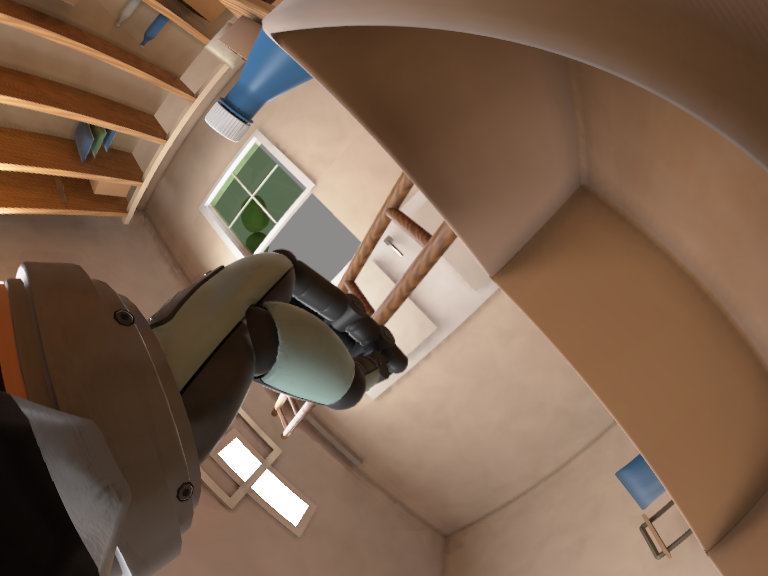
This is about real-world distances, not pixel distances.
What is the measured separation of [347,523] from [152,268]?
2.973 meters

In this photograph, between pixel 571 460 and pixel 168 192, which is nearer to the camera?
pixel 571 460

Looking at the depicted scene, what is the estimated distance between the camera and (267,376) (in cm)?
7.6

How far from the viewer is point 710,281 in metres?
0.165

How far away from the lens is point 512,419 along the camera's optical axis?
2358 mm

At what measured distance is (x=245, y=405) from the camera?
7.611ft

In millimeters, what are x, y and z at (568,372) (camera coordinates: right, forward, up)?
(1552, 2224, -711)

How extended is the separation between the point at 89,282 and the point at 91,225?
3509mm

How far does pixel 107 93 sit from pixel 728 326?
10.415 ft

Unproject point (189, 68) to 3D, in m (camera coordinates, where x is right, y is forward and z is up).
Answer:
(-1.851, 2.013, 2.089)

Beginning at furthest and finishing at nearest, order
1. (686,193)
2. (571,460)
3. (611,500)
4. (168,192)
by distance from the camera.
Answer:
1. (168,192)
2. (571,460)
3. (611,500)
4. (686,193)

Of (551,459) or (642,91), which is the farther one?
(551,459)

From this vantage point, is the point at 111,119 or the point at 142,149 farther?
the point at 142,149

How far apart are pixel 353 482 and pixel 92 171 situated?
3436 millimetres

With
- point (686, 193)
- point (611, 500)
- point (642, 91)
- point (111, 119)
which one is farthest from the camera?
point (611, 500)

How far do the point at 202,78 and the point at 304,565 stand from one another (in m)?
4.264

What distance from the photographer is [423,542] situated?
7.755 feet

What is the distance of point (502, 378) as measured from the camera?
7.678 feet

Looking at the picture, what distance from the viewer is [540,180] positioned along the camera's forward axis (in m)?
0.232

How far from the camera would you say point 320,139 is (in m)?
2.406

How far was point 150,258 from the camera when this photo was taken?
2549mm

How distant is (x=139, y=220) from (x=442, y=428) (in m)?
3.890

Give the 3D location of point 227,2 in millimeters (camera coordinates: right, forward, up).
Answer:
(-662, 789, 1207)
